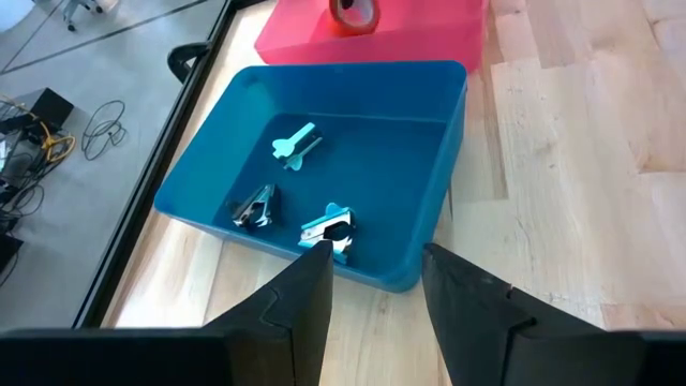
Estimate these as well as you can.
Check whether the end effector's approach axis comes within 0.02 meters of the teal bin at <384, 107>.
nope
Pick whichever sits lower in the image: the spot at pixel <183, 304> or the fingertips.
The spot at pixel <183, 304> is lower in the image.
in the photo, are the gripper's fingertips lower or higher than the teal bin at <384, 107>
In the photo, the gripper's fingertips appear lower than the teal bin at <384, 107>.
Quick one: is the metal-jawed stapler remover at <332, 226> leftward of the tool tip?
yep
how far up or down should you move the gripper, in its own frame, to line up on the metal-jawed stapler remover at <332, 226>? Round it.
It's 7 centimeters down.
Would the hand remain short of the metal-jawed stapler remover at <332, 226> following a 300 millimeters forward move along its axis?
nope
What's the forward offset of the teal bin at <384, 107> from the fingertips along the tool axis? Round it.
I'd say 26 centimeters.
